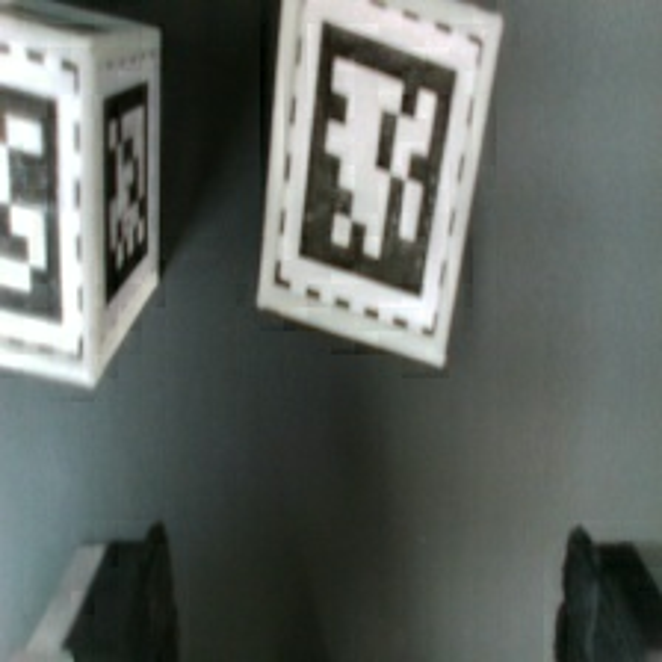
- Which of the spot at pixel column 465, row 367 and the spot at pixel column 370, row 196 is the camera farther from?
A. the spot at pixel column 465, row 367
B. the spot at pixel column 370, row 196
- A
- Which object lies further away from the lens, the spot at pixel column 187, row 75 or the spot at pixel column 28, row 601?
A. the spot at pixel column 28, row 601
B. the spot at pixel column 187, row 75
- A
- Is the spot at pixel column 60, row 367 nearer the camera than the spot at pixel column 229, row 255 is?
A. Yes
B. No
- A
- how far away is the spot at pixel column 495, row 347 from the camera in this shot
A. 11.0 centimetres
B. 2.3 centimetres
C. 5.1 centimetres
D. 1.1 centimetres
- A
